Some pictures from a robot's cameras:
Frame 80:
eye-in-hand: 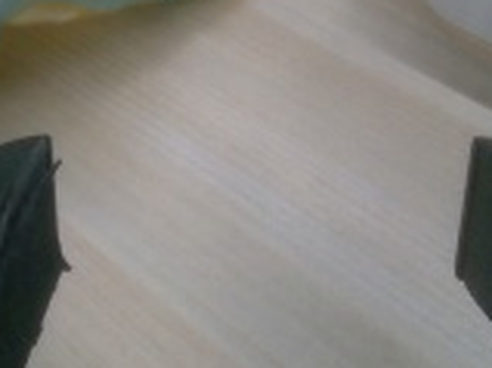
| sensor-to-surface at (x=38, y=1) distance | 169 mm |
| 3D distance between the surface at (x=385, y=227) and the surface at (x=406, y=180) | 13 mm |
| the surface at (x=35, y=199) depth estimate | 85 mm |
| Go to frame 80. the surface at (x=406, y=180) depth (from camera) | 170 mm |
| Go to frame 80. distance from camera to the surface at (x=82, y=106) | 186 mm |
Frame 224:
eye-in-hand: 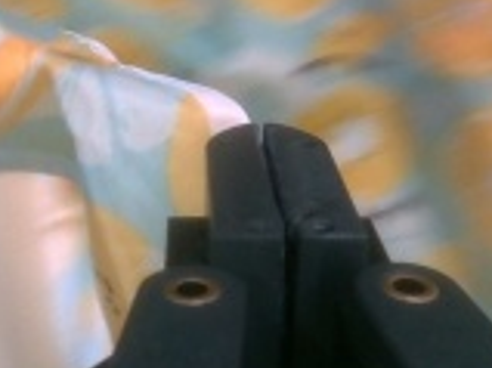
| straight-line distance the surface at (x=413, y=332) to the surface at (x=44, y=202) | 208 mm |
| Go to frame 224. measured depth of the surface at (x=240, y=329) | 66 mm |
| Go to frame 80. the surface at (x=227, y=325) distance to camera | 160 mm |
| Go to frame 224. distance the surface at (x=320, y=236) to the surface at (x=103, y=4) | 232 mm |
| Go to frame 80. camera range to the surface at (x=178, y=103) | 184 mm |
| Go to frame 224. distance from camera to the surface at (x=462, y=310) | 70 mm |
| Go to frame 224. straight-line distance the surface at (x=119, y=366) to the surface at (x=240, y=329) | 12 mm |
